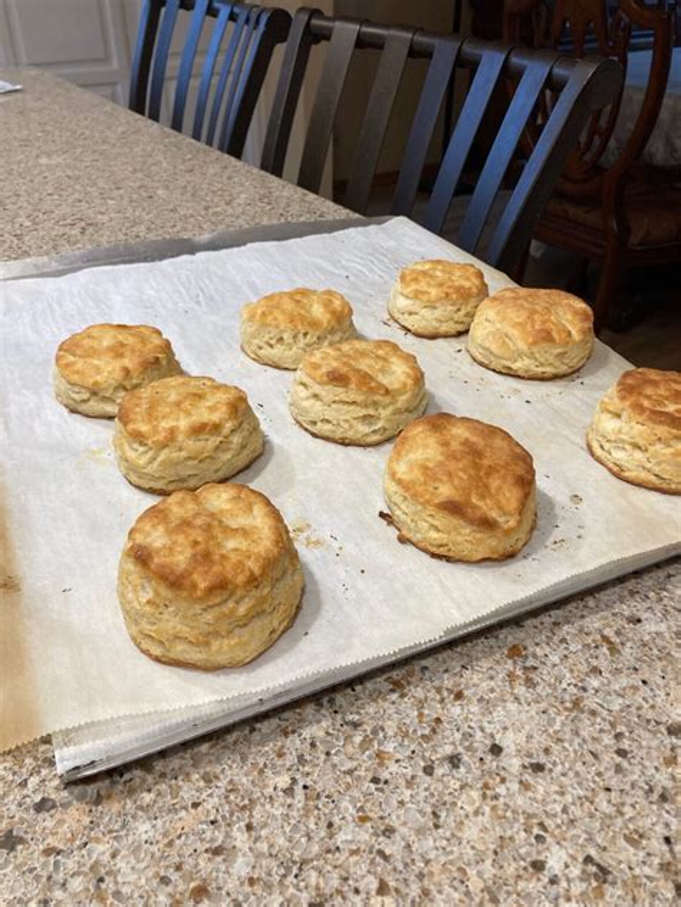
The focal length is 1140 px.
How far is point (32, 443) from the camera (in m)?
1.131
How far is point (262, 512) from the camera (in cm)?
96.8
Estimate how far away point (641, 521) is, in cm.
104.0
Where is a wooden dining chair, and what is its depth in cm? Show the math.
Position in the image: (425, 115)
Edges: (276, 89), (572, 147)
Span in pixels = sqrt((572 - 276)**2 + (147 - 89)**2) = 302 px
Real span ~ 40.0 cm
Distance from the camera = focal length * real span / span in pixels = 1140 * 40.0 / 302 = 151.0 cm
